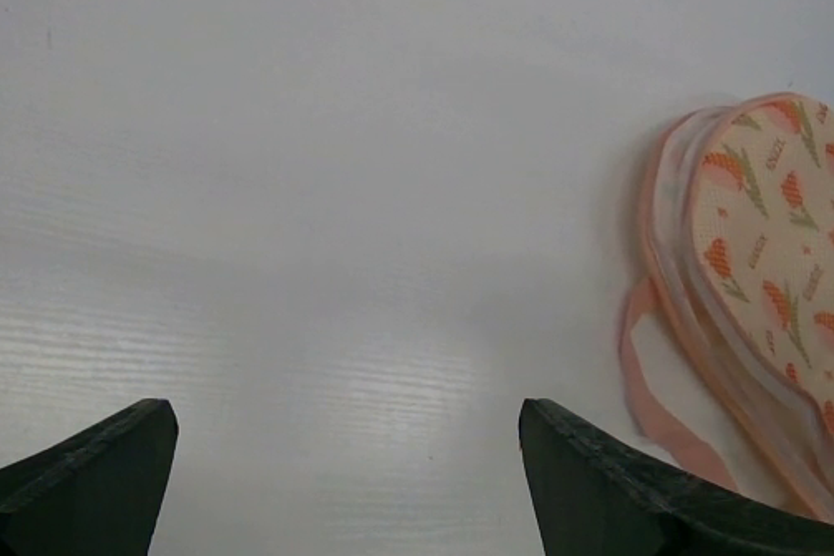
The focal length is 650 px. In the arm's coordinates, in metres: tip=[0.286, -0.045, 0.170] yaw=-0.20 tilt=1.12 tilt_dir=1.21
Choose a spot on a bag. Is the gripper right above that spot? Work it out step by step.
Bag: pixel (781, 281)
Going straight down, the gripper lands at: (248, 443)
Offset right in the image: about 0.298 m
Offset up in the image: about 0.093 m
Image right, in the arm's axes = (cos(yaw), sin(yaw)) = (cos(-0.20), sin(-0.20)) = (0.980, -0.199)
Image up, in the arm's axes = (-sin(yaw), cos(yaw)) = (0.199, 0.980)
Move = offset right * image right + offset up * image up = 0.298 * (0.980, -0.199) + 0.093 * (0.199, 0.980) = (0.311, 0.032) m
Goal = tip + move = (0.286, -0.045) + (0.311, 0.032) = (0.597, -0.013) m
Length of the move = sqrt(0.311^2 + 0.032^2) = 0.313 m
Lined up (within 0.02 m)? 0.313 >= 0.02, so no
